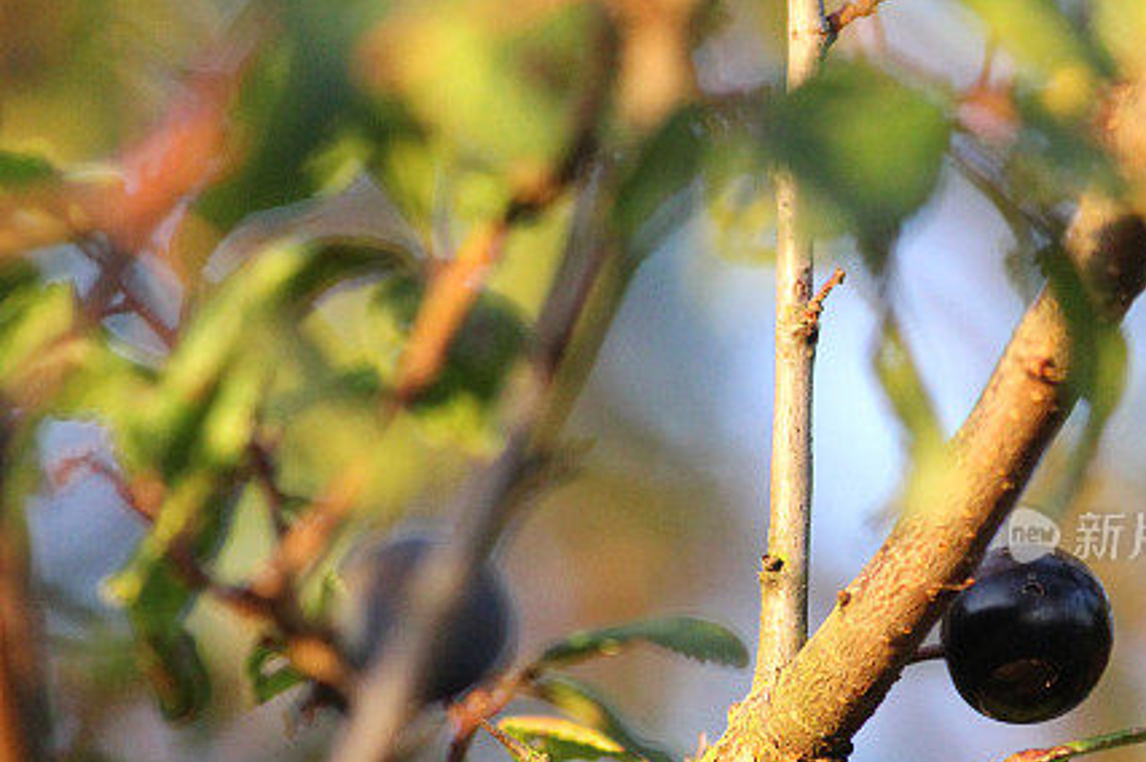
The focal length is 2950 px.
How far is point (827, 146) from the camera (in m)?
0.141
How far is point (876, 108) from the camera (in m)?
0.143
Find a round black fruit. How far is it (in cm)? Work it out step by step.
Location: (1029, 637)
Endpoints: (967, 698), (1088, 570)
Apparent size = sqrt((1088 - 967)^2 + (698 - 570)^2) = 176 px
Real size ≈ 1.2 cm
Distance from the camera = focal length * real size / apparent size = 2950 * 1.2 / 176 = 20.1 cm
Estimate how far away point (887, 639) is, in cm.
18.5
